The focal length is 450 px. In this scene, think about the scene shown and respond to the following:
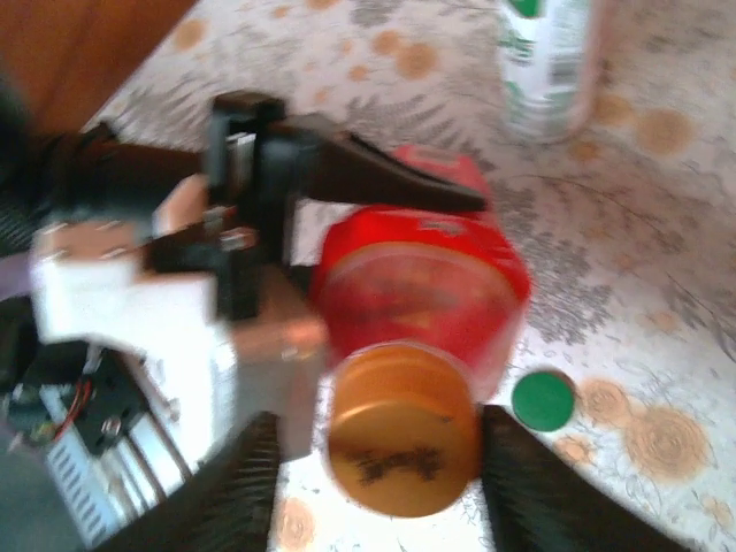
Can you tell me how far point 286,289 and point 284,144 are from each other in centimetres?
5.0

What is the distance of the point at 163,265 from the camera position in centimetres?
8.8

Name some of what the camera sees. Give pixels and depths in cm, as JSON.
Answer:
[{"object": "orange cap", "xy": [403, 432], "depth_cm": 8.1}]

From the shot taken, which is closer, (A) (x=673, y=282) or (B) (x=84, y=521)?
(A) (x=673, y=282)

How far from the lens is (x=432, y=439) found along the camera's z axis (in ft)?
0.26

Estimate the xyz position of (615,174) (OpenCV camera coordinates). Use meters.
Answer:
(0.184, -0.079, 0.332)

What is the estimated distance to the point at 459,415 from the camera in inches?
3.17

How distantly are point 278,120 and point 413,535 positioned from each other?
11.52 inches

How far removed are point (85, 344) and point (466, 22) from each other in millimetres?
460

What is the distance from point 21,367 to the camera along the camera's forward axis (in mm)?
349

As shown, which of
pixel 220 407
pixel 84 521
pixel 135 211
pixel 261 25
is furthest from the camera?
pixel 261 25

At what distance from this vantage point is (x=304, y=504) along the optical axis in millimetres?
341

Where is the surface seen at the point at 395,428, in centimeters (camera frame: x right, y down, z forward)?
(0.5, 2.7, 8.1)

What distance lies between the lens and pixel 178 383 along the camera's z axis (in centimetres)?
10.4

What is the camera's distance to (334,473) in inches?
3.40

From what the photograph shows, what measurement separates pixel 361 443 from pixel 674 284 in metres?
0.30

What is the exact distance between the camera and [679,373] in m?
0.29

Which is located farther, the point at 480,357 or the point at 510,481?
the point at 480,357
